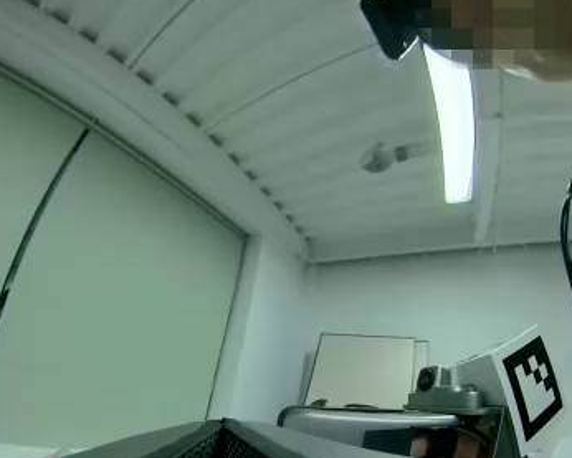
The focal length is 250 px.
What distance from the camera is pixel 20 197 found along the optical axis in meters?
0.94

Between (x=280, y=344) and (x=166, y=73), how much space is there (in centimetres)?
259.6

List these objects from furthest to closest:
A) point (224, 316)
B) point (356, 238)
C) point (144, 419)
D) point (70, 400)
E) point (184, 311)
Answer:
1. point (356, 238)
2. point (224, 316)
3. point (184, 311)
4. point (144, 419)
5. point (70, 400)

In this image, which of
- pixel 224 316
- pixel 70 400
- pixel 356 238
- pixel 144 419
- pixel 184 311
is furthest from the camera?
pixel 356 238

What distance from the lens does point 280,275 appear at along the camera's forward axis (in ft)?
8.86

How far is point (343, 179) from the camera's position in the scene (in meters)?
2.33

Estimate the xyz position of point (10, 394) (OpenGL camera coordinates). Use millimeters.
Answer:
(-1380, -778, -580)

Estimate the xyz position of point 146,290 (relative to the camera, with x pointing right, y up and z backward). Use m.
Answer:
(-0.955, -0.395, -1.505)

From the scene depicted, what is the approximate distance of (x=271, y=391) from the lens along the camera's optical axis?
2.20 metres

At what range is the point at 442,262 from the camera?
2.63 meters

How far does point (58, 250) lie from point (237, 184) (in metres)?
1.55

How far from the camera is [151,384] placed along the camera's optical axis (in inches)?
51.98

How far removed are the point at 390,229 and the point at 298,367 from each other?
1.85m

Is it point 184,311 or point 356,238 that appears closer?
point 184,311

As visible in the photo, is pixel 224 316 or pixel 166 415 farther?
pixel 224 316

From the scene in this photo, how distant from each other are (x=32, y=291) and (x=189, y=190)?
1431 mm

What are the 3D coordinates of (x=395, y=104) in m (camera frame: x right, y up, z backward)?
(0.738, 0.826, -1.671)

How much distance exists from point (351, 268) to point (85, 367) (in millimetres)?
2870

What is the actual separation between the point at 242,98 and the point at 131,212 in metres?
1.11

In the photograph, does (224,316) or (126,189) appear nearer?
(126,189)

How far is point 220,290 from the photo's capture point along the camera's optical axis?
2145 mm

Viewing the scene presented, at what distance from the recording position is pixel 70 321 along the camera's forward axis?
1.00 meters

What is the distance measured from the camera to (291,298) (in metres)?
2.83
